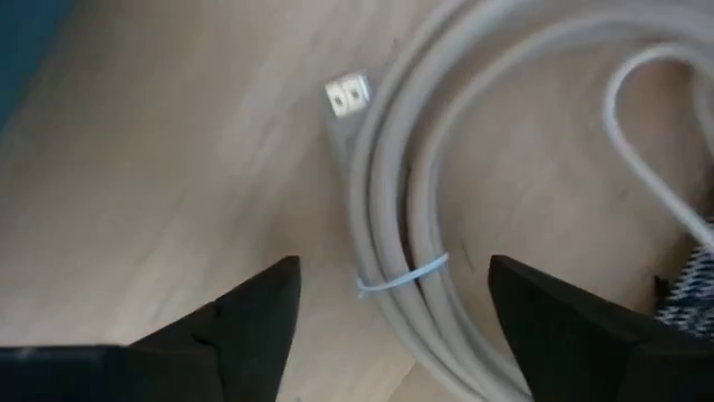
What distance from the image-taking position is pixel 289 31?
102mm

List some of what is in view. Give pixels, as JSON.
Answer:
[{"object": "thin tie", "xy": [420, 271]}]

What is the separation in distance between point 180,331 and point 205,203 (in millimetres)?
56

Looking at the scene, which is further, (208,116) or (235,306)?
(208,116)

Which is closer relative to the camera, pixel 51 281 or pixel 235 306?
pixel 235 306

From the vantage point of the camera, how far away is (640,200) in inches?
4.61

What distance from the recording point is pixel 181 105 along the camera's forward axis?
10.5 cm

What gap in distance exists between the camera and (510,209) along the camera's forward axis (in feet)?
0.380

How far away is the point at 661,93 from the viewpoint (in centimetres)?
11.0

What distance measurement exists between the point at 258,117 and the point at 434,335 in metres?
0.081

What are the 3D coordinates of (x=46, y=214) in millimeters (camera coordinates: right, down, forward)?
(-97, 3, 110)

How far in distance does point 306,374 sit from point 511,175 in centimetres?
9.6

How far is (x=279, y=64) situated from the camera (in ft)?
0.340

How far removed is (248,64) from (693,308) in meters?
0.159

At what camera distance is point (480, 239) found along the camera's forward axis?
0.385ft

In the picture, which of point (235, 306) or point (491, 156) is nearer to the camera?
point (235, 306)

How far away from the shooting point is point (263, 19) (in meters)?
0.101

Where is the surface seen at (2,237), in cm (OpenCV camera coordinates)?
(-11.1, 1.0, 11.1)
